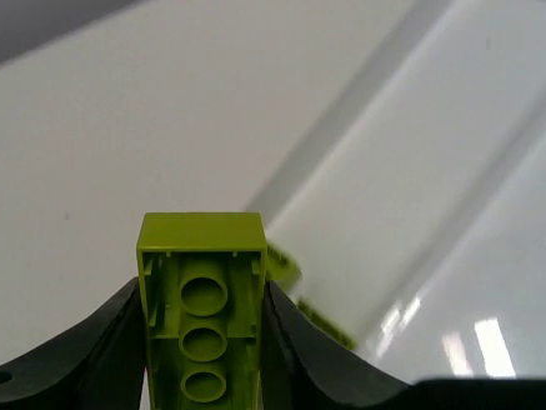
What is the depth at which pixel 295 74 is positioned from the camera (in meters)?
0.297

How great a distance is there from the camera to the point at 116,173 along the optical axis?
30.1 cm

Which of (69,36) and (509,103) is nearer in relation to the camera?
(509,103)

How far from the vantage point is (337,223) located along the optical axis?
25.0 centimetres

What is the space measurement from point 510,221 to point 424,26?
4.61 inches

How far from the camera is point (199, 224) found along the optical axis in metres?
0.127

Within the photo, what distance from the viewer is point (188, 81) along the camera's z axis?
31.6cm

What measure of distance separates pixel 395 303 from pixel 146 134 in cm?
18.2

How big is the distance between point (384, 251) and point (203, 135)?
129 millimetres

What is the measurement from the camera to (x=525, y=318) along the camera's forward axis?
8.36 inches

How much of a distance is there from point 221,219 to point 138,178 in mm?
181

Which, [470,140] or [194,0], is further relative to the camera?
[194,0]

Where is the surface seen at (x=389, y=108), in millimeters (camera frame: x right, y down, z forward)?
(61, -51, 269)

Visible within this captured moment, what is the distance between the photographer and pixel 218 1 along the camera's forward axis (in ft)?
1.110

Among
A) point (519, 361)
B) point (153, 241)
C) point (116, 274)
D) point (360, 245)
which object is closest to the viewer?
point (153, 241)

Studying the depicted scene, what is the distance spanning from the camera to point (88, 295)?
0.889 feet

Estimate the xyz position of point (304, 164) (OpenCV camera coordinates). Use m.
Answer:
(0.016, -0.022, 0.269)

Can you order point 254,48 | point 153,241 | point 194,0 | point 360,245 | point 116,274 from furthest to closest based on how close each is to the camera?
point 194,0
point 254,48
point 116,274
point 360,245
point 153,241

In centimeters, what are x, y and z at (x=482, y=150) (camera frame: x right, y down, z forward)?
(10.0, -2.6, 24.7)

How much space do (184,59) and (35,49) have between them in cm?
13.9

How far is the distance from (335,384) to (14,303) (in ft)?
0.881

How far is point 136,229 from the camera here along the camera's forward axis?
0.921ft
